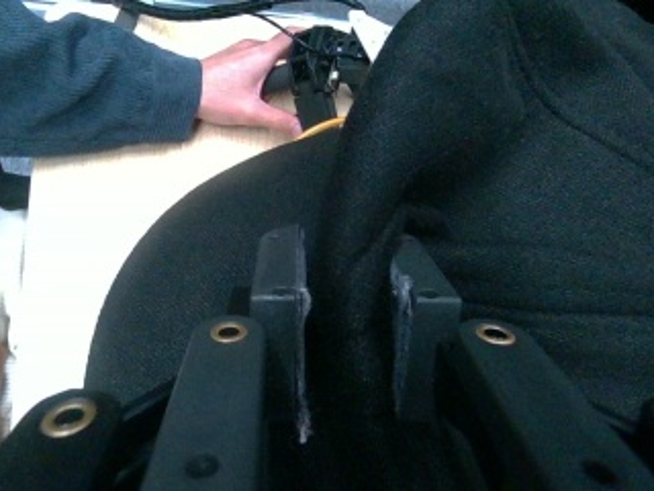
How far does the spot at (72,209) lie from the point of view of this shot? Round it. Reply in plain English.
Answer: Measured from the camera, the spot at (72,209) is 38cm away.
At what distance from the camera does the spot at (68,119) appear? Round it. Reply in plain English.
Answer: From the lens, the spot at (68,119) is about 35cm away.
Which object has the greater depth, the spot at (193,27) or the spot at (266,54)? Reply in plain English.
Answer: In this photo, of the spot at (193,27) and the spot at (266,54), the more distant one is the spot at (193,27).
